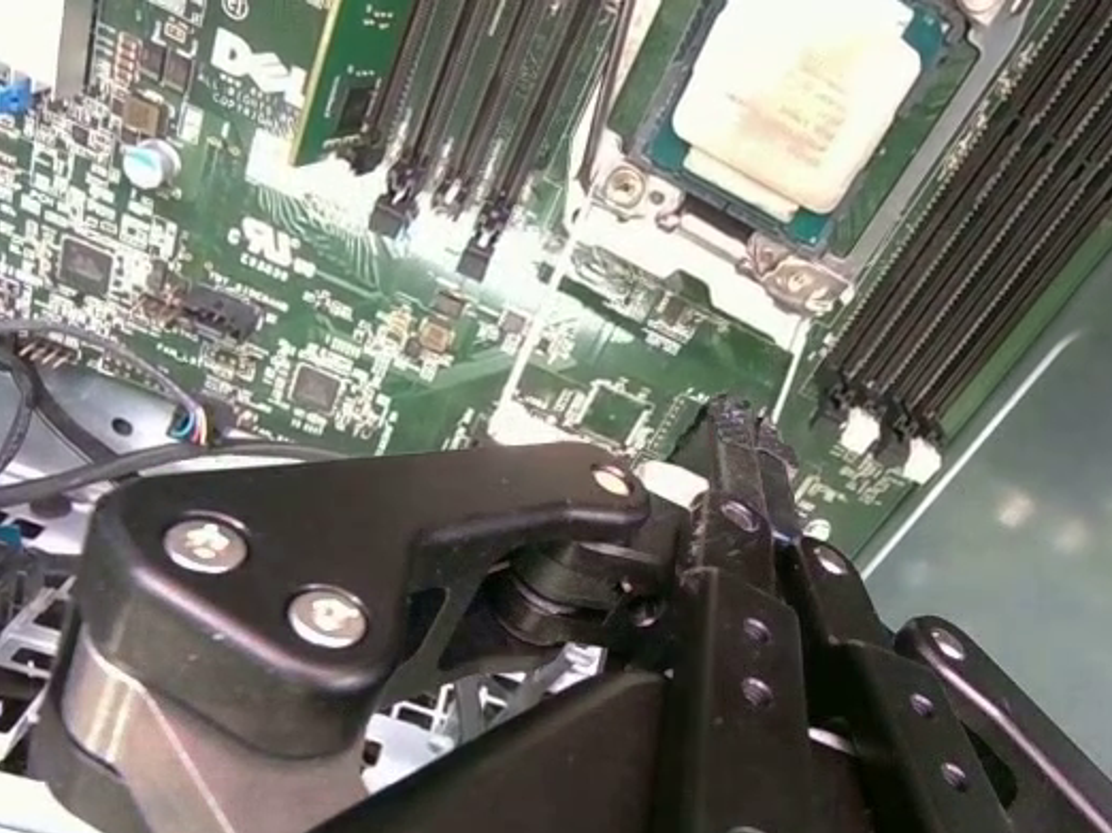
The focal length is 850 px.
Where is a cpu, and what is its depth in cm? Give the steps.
Pixel: (804, 96)
Edge pixels: (707, 38), (885, 135)
Apparent span = √((885 − 707)² + (135 − 38)²) = 203 px
True span ≈ 4.4 cm
Depth = focal length × true span / apparent span = 850 × 4.4 / 203 = 18.4 cm
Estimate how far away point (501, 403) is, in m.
0.23
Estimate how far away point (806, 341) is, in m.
0.22
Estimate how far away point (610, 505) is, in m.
0.11
